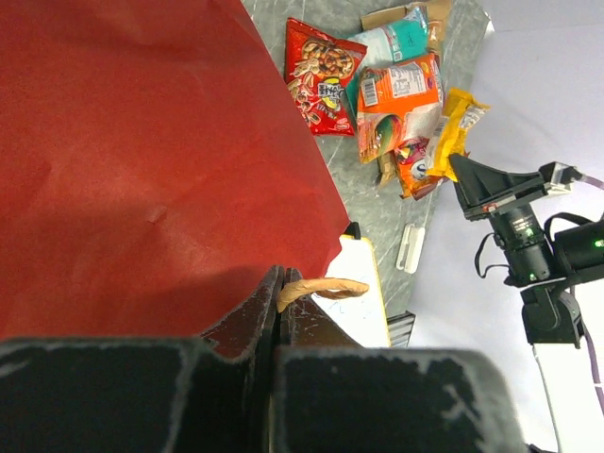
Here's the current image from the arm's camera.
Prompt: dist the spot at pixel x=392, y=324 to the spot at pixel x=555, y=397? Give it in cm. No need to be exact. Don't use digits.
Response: Forty-three centimetres.

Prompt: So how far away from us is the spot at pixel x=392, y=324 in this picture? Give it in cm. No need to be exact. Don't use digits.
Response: Eighty-nine centimetres.

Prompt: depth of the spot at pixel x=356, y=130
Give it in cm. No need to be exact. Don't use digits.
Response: Fifty-seven centimetres.

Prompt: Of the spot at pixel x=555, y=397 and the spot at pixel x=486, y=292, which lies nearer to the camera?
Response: The spot at pixel x=555, y=397.

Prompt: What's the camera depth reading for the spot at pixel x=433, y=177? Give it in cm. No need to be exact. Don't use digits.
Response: Sixty centimetres.

